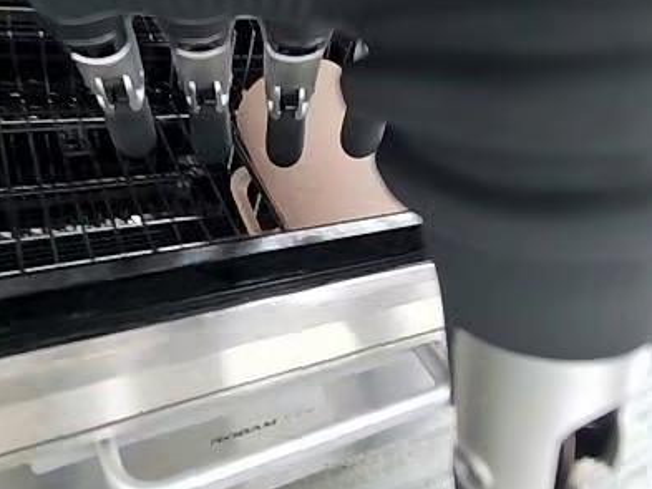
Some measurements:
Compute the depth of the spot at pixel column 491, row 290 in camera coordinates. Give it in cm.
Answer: 7.2 centimeters
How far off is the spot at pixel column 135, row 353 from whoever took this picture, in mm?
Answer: 167 millimeters
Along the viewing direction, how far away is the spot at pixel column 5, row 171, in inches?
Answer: 14.3 inches
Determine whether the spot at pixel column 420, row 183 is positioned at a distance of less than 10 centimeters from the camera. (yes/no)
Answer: yes
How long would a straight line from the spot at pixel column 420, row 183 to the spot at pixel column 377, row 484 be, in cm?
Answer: 73.5 centimeters
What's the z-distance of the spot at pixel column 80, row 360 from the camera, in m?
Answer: 0.158 meters
